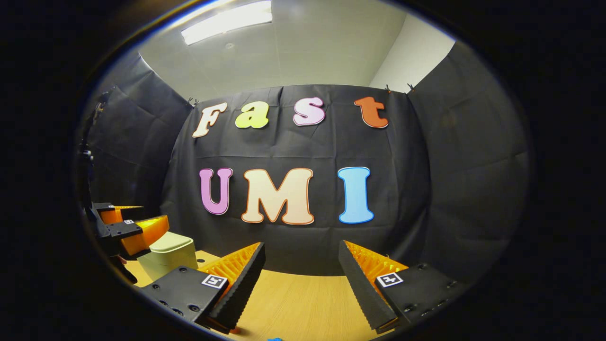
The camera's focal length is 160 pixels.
Q: distance between pixel (x=372, y=67) and pixel (x=282, y=268)?
Options: 273.0 centimeters | 130.6 centimeters
273.0 centimeters
What's the range from the camera to pixel (x=282, y=268)?
Options: 132.7 centimeters | 277.5 centimeters | 63.4 centimeters
63.4 centimeters
What's the depth to the black cloth wall seen at (x=425, y=190)?
Options: 36.0 centimeters | 63.5 centimeters
63.5 centimeters
what's the real distance pixel (x=419, y=175) to the black cloth wall seen at (x=425, y=190)
Options: 18.3 centimeters | 10.0 centimeters
10.0 centimeters
